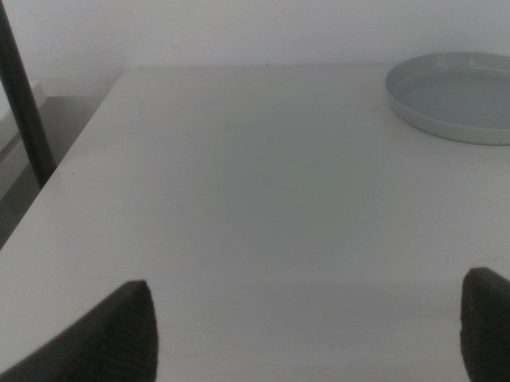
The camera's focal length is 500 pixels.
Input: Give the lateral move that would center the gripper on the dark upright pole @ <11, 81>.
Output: Left 22.5 centimeters
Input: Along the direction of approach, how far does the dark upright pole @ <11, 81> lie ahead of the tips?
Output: 30.0 centimeters
